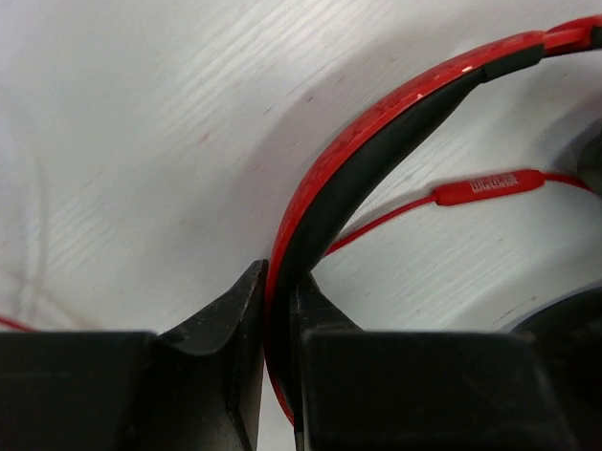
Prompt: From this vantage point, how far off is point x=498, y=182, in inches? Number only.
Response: 5.6

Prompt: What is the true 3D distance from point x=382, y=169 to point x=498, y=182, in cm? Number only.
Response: 6.3

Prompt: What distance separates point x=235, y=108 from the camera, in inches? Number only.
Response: 5.1

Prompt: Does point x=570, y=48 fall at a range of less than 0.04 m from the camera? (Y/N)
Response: N

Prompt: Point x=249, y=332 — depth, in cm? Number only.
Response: 9.0

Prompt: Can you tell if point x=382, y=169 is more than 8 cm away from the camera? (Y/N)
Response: Y

